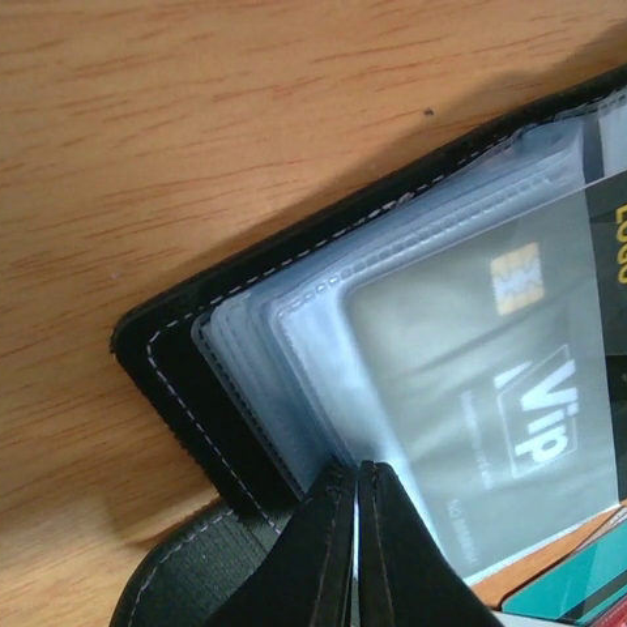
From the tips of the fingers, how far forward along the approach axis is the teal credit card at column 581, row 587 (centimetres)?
5
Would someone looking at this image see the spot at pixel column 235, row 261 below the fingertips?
no
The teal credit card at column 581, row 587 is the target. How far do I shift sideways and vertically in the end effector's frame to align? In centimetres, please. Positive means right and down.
8, 10
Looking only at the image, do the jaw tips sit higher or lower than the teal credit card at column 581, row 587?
higher
